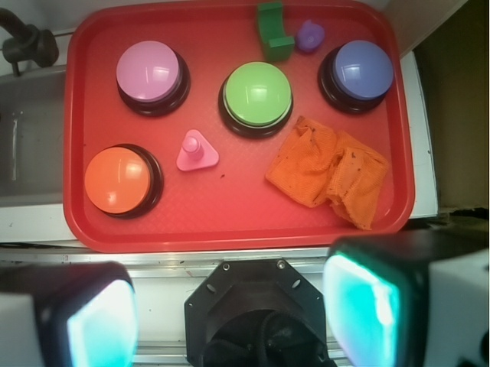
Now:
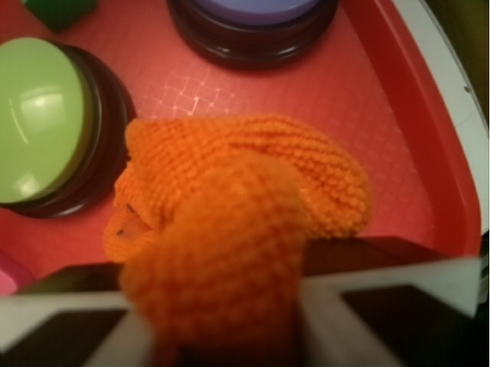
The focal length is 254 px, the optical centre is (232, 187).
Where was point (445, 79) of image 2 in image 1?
[419, 144]
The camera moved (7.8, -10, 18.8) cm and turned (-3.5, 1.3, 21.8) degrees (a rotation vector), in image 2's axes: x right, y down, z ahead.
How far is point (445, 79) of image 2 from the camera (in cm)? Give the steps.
Match in image 1: (419, 144)
Lens distortion: too large to triangulate
Estimated depth ≈ 12.8 cm
